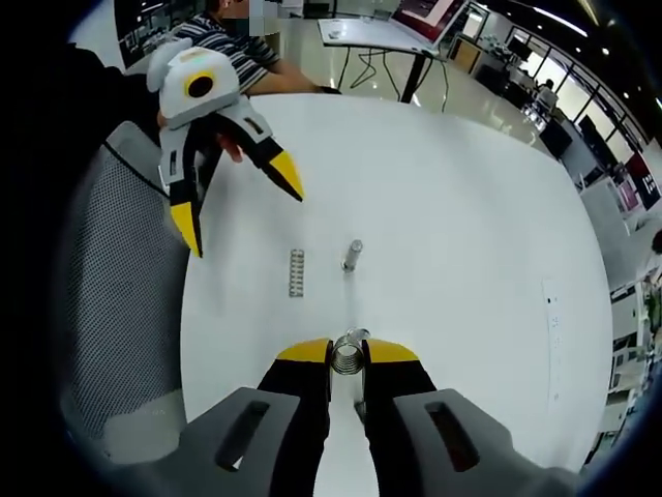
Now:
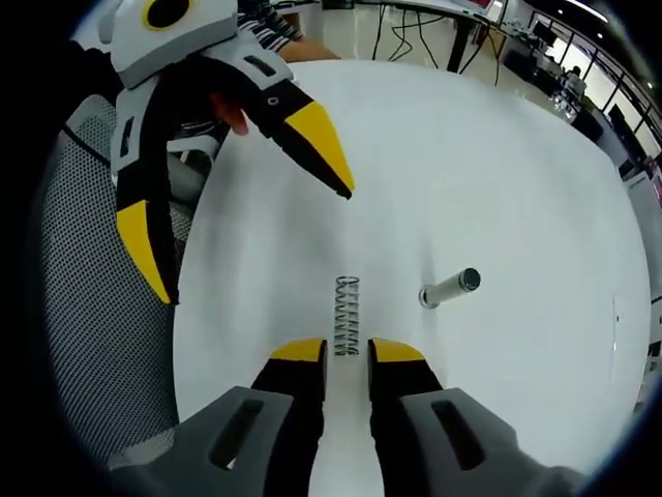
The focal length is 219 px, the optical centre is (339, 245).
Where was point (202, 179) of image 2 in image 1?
[203, 190]
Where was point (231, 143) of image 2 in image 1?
[225, 164]
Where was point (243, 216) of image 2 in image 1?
[236, 217]
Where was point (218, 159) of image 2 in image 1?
[216, 174]
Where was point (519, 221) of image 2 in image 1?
[429, 222]
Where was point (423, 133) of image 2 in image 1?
[362, 160]
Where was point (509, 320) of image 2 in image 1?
[413, 287]
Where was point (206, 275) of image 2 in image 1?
[211, 254]
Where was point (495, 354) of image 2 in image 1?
[403, 309]
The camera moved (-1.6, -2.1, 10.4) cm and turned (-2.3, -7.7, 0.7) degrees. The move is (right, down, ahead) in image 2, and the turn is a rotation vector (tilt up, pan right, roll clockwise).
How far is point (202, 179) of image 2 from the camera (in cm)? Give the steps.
Same point in image 1: (203, 190)
Lens distortion: too large to triangulate
Depth ≈ 19.3 cm
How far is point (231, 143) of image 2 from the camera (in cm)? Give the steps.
Same point in image 1: (225, 164)
Lens distortion: too large to triangulate
Depth ≈ 21.2 cm
